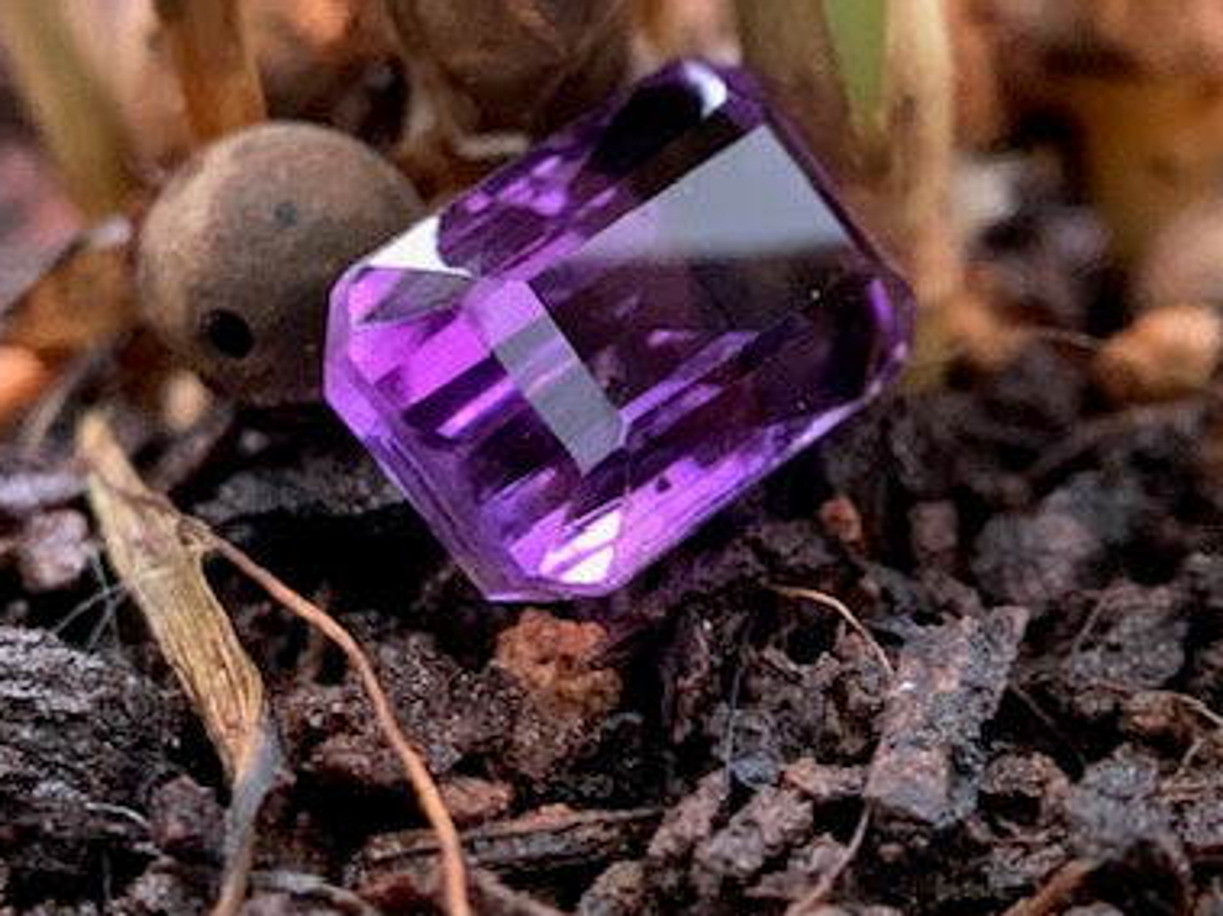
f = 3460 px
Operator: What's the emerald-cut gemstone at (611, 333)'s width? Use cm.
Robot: 1.1
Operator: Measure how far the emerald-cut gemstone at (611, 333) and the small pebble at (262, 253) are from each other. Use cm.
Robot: 1.0
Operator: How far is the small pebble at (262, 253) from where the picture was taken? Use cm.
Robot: 9.9
